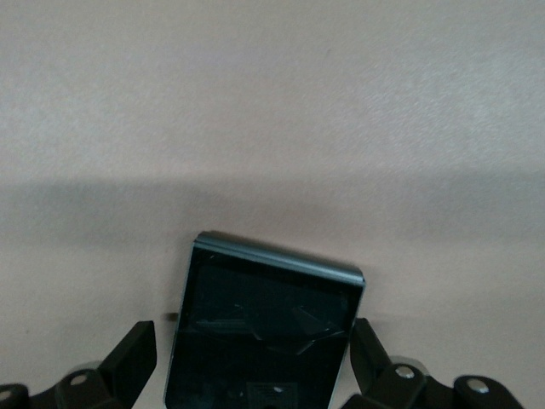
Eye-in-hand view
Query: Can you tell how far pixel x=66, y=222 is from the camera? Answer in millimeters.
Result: About 146 mm from the camera.
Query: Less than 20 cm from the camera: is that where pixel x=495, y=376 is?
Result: yes
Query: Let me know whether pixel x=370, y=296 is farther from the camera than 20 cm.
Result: no
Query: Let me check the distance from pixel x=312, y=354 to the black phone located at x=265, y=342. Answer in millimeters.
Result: My estimate is 20 mm.
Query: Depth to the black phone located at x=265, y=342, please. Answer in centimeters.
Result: Looks like 13.5 cm.
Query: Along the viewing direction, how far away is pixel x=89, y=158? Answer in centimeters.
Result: I'd estimate 14.2 cm.
